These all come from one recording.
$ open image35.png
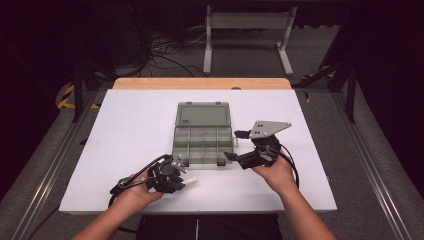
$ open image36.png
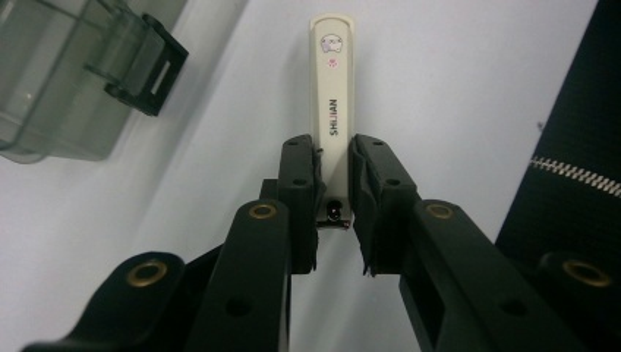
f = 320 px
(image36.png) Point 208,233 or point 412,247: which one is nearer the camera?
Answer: point 412,247
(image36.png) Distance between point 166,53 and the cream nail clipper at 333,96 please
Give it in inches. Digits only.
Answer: 2.3
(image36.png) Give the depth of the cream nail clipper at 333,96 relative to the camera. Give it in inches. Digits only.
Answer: 3.7
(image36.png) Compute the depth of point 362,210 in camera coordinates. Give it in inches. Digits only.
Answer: 3.4
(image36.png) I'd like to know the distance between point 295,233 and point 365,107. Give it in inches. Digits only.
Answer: 2.6
